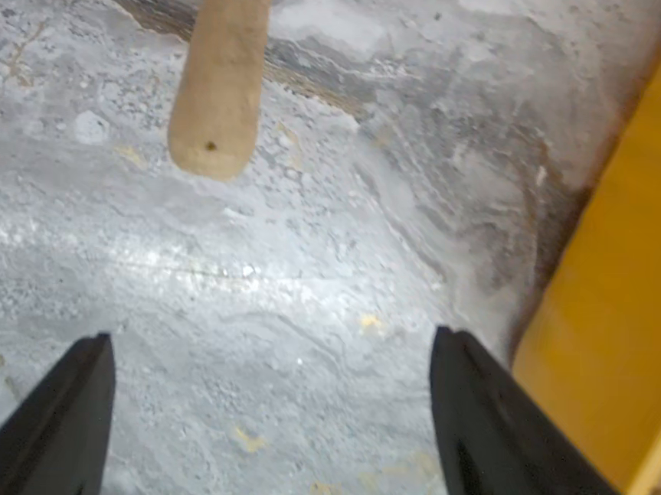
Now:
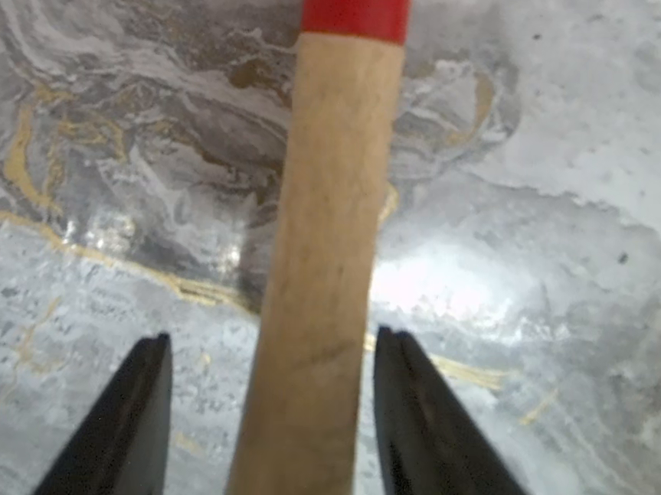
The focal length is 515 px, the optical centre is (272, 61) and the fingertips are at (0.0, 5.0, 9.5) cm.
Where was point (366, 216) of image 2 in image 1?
out of view
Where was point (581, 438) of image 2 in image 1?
[414, 159]
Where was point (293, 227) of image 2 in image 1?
out of view
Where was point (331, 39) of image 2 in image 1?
out of view
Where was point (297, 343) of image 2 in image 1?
out of view
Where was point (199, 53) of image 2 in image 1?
out of view
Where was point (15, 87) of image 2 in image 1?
out of view
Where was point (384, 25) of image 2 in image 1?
out of view
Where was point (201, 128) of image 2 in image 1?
out of view
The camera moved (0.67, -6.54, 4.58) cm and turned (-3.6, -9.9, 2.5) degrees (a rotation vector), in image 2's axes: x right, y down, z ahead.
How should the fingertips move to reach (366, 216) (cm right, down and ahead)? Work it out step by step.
Same point in image 1: out of view, so can't triangulate
Depth by eye: about 7.6 cm
Right of the camera = (x - centre x) * depth / focal length = (366 - 272) * 7.6 / 515 = 1.4 cm
Down from the camera = (y - centre y) * depth / focal length = (216 - 61) * 7.6 / 515 = 2.3 cm
Offset = (right, down, depth) - fingertips = (1.4, 2.3, 7.6) - (0.0, 5.0, 9.5) = (1.4, -2.7, -1.9) cm
Between the fingers? no
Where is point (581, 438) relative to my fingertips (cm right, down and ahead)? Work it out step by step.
Same point in image 1: (414, 159)
Lens distortion: small
Corrected for the turn = (414, 159) rotated by (3.6, 9.9, -2.5) degrees = (517, 123)
Parallax in y = 123 - 438 = -315 px
Pixels from centre = 123 - 61 = 62 px
Depth = (focal length * move down - pixels from centre * move ahead) / parallax = (515 * (-6.54) - 62 * 4.58) / (-315) = (-3368.1 - 283.96) / (-315) = -3652.06 / (-315) = 11.6 cm
Right of the camera: about 7.0 cm
Down from the camera: about 8.0 cm
Offset = (right, down, depth) - fingertips = (7.0, 8.0, 11.6) - (0.0, 5.0, 9.5) = (7.0, 3.0, 2.1) cm
Between the fingers? no
